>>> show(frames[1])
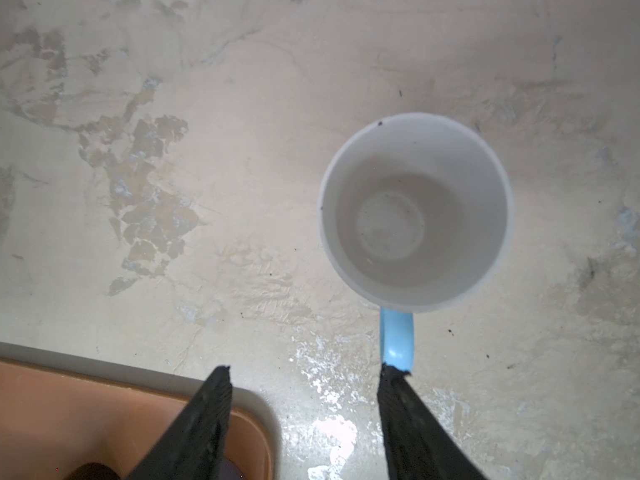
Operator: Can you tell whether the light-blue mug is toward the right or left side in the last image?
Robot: right
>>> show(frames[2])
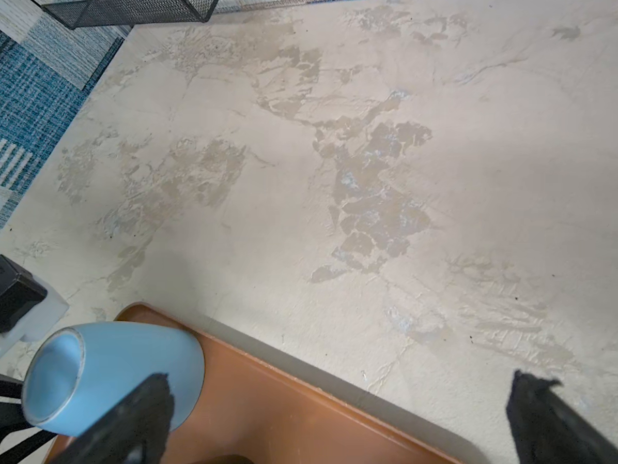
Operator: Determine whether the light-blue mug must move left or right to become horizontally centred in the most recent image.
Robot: right
